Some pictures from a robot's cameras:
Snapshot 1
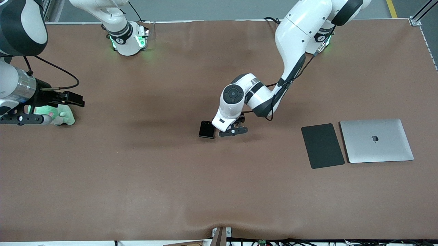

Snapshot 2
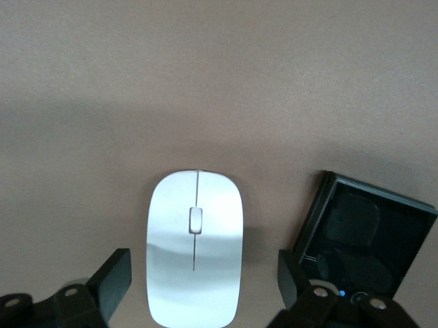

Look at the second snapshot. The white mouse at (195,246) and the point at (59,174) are 9.6 cm apart.
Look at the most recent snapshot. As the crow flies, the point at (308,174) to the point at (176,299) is 11.3 cm.
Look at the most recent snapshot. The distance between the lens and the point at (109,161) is 16.4 cm.
